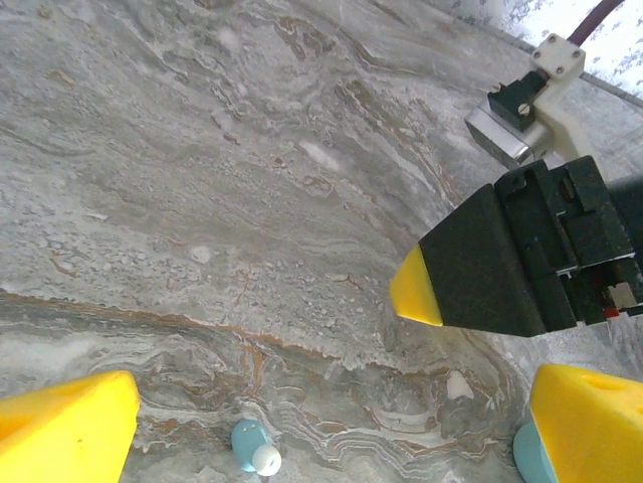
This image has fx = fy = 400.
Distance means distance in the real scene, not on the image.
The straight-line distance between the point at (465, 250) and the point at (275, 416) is 12.3 cm.
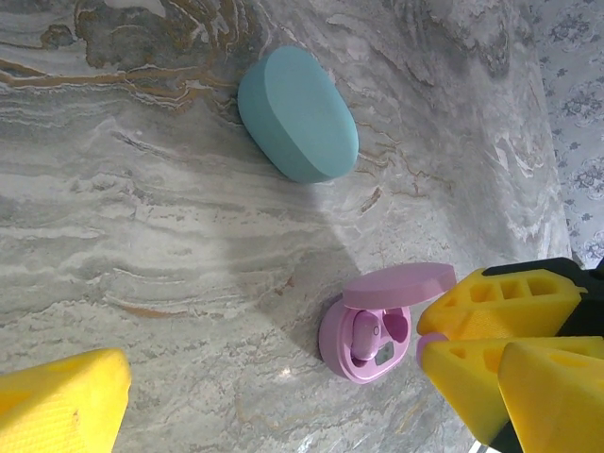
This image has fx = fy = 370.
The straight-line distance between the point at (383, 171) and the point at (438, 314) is 9.8 cm.
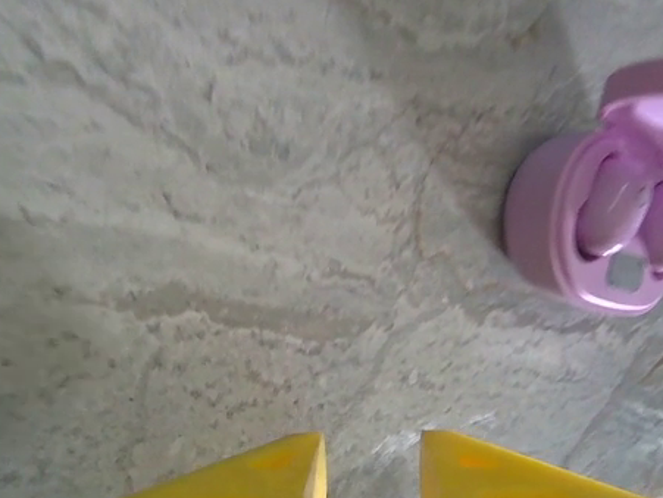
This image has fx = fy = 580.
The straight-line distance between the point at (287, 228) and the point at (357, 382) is 3.5 cm.
